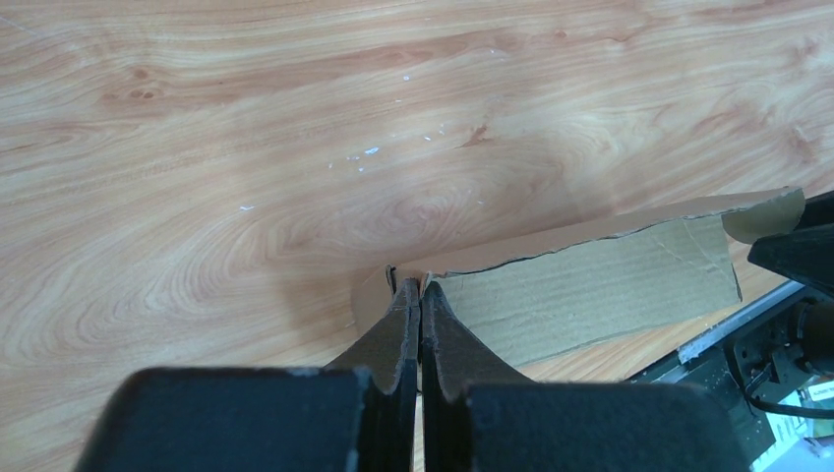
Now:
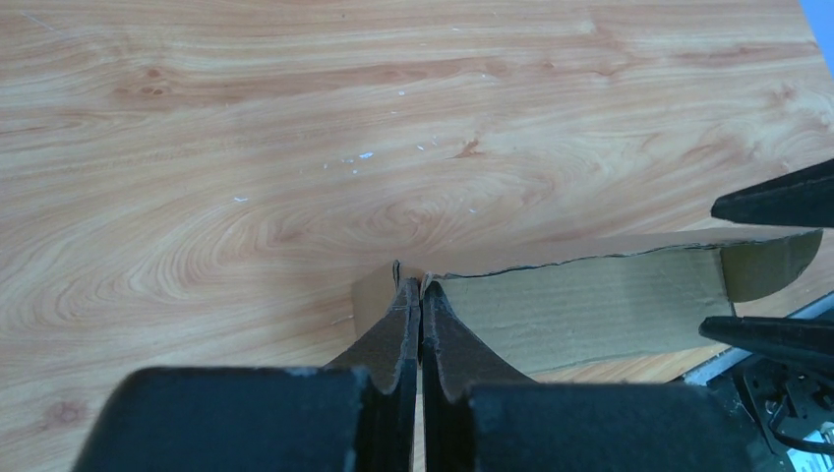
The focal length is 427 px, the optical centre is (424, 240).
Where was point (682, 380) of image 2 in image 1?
[676, 354]
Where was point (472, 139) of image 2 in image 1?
[480, 124]
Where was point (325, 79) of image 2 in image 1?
[324, 67]
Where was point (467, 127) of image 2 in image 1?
[475, 111]
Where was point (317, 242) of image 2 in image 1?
[327, 246]
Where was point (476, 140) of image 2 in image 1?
[484, 125]
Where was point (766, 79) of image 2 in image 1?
[790, 32]
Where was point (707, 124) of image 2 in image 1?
[723, 90]
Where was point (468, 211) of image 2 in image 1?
[477, 203]
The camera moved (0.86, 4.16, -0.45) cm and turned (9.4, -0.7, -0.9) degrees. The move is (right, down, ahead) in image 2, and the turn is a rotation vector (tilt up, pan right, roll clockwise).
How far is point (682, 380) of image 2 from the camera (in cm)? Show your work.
In image 1: (676, 354)
Lens distortion: small
Without the rotation = (676, 354) rotated by (-9.4, 0.7, 0.9) degrees = (696, 439)
Shift in y = 439 − 380 = 59 px
Pixels from centre = 439 − 240 = 199 px
Depth = (focal length × move down − pixels from centre × move ahead) / shift = (427 × 4.16 − 199 × (-0.45)) / 59 = (1776.32 − (-89.55)) / 59 = 1865.87 / 59 = 31.6 cm
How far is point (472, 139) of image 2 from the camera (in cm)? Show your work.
In image 1: (480, 124)
Lens distortion: small
Without the rotation = (480, 124) rotated by (-9.4, 0.7, 0.9) degrees = (485, 197)
Shift in y = 197 − 139 = 58 px
Pixels from centre = 197 − 240 = -43 px
Depth = (focal length × move down − pixels from centre × move ahead) / shift = (427 × 4.16 − (-43) × (-0.45)) / 58 = (1776.32 − 19.35) / 58 = 1756.97 / 58 = 30.3 cm
